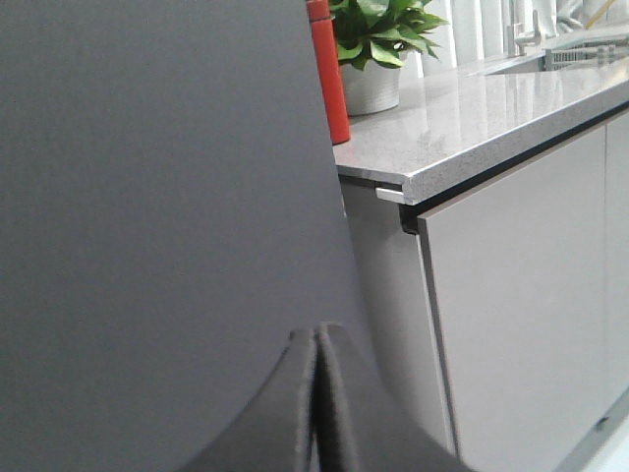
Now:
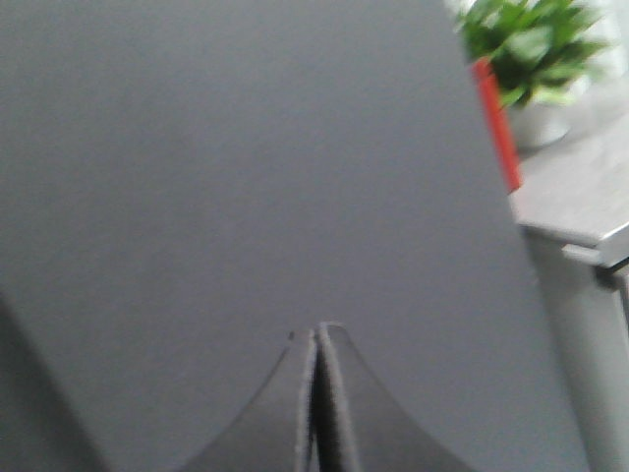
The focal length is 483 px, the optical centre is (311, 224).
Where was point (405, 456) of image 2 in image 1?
on the gripper
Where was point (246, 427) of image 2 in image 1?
on the gripper
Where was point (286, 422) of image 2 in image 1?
on the gripper
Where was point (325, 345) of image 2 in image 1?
on the gripper
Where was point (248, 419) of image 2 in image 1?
on the gripper
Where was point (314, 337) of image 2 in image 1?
on the gripper
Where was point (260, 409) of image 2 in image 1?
on the gripper
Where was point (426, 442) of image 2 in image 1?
on the gripper
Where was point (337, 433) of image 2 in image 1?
on the gripper
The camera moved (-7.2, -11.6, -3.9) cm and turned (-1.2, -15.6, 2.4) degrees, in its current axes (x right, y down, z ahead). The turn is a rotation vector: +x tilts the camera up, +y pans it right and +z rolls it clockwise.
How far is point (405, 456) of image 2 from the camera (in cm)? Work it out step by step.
Match in image 1: it moves with the camera, so can't triangulate
Depth ≈ 6.4 cm
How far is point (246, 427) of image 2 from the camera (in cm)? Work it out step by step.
Match in image 1: it moves with the camera, so can't triangulate
Depth ≈ 7.2 cm
